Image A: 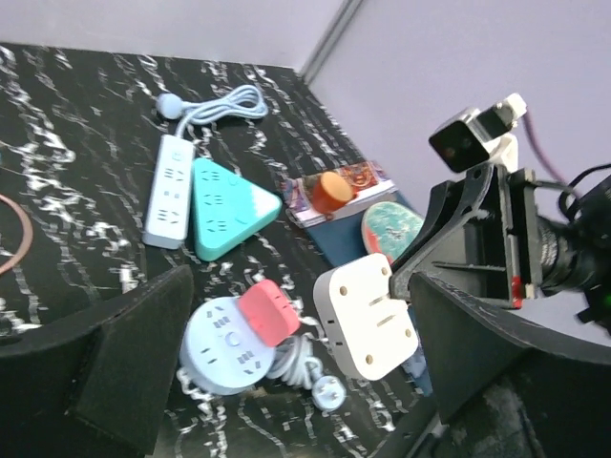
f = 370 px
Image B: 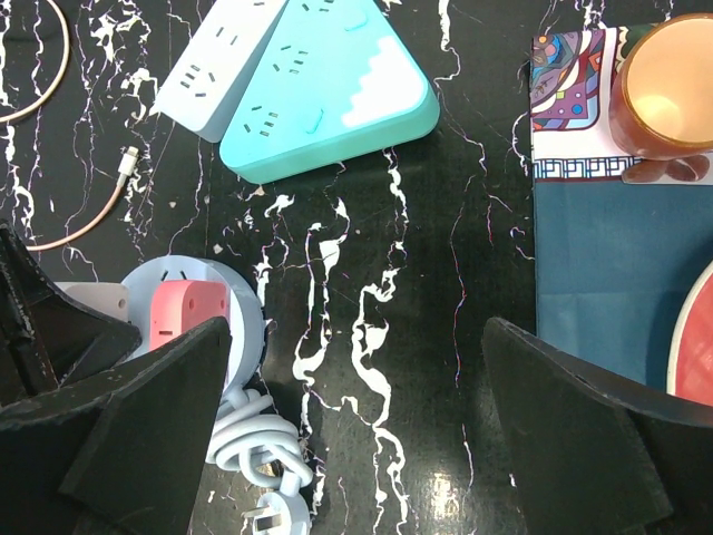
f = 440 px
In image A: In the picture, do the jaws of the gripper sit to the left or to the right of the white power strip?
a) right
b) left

a

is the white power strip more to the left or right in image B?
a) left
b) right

a

